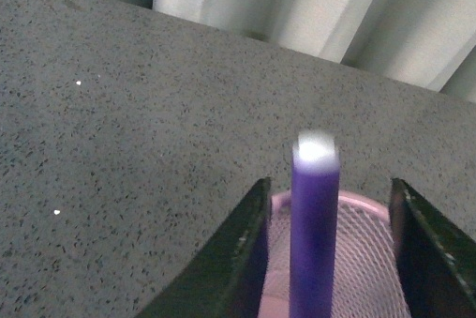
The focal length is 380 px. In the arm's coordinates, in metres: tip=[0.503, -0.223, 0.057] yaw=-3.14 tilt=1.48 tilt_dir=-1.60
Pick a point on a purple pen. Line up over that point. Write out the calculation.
Purple pen: at (314, 240)
Going straight down, the gripper lands at: (313, 213)
Error right in the image ≈ 0.003 m
Error up in the image ≈ -0.003 m
Image right, in the arm's axes = (cos(yaw), sin(yaw)) = (cos(-3.14), sin(-3.14)) = (-1.000, -0.002)
Image up, in the arm's axes = (-sin(yaw), cos(yaw)) = (0.002, -1.000)
Move = error right × image right + error up × image up = 0.003 × (-1.000, -0.002) + (-0.003) × (0.002, -1.000) = (-0.003, 0.003) m
Target = tip + move = (0.503, -0.223) + (-0.003, 0.003) = (0.500, -0.220) m
Length of the move = √((-0.003)² + 0.003²) = 0.004 m
Lined up before the move (within 0.02 m)? 0.004 < 0.02, so yes
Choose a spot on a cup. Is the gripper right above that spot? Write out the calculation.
Cup: at (361, 208)
Going straight down, the gripper lands at: (313, 213)
Error right in the image ≈ 0.023 m
Error up in the image ≈ 0.017 m
Image right, in the arm's axes = (cos(yaw), sin(yaw)) = (cos(-3.14), sin(-3.14)) = (-1.000, -0.002)
Image up, in the arm's axes = (-sin(yaw), cos(yaw)) = (0.002, -1.000)
Move = error right × image right + error up × image up = 0.023 × (-1.000, -0.002) + 0.017 × (0.002, -1.000) = (-0.023, -0.017) m
Target = tip + move = (0.503, -0.223) + (-0.023, -0.017) = (0.480, -0.240) m
Length of the move = √((-0.023)² + (-0.017)²) = 0.029 m
Lined up (within 0.02 m)? 0.029 ≥ 0.02, so no
